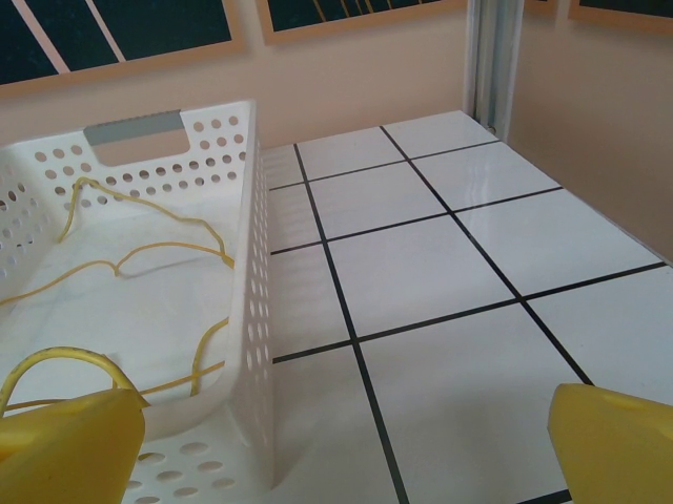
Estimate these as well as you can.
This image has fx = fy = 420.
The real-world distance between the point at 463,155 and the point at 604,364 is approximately 9.5 inches.
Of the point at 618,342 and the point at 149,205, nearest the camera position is the point at 618,342.
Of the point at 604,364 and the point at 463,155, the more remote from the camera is the point at 463,155.
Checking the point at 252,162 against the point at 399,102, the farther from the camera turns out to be the point at 399,102.
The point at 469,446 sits 7.0 inches from the camera.
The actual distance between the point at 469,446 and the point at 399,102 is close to 15.8 inches.
